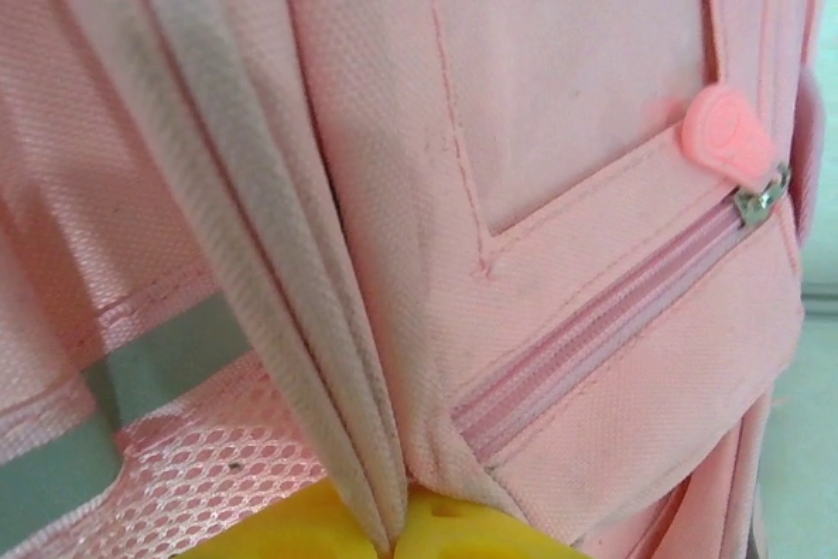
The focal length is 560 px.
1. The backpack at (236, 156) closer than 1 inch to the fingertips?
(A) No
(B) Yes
A
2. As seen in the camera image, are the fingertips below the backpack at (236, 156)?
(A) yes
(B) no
A
